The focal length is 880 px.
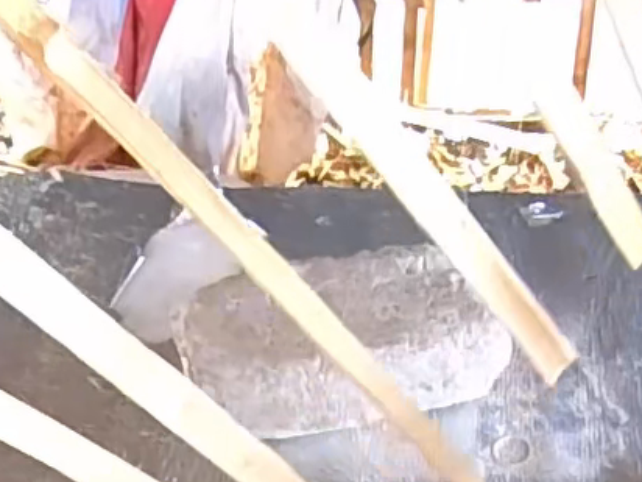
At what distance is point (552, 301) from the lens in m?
0.759

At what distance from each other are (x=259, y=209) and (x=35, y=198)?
0.230 m

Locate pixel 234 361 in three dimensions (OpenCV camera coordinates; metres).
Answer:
(-0.063, 0.088, 0.635)

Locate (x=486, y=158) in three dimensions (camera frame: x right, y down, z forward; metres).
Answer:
(0.290, -0.139, 1.556)

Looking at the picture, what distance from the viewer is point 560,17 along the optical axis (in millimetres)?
1486

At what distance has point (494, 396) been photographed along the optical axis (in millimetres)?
709

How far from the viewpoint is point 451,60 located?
156.9 cm

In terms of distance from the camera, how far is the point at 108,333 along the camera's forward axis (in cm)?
43.8

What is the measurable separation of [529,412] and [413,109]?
0.983 metres

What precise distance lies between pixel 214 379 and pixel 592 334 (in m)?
0.324

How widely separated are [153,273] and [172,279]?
2.2cm

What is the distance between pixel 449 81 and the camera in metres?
1.598

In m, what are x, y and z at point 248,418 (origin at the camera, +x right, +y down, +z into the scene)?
(-0.054, 0.133, 0.644)

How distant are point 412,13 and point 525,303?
3.606 feet

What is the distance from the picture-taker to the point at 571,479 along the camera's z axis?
65.8cm

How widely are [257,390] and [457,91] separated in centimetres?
108.7

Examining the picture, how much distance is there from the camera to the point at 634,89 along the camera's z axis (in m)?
1.466

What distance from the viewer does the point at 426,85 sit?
1.596 meters

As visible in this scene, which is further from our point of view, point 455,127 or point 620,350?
point 455,127
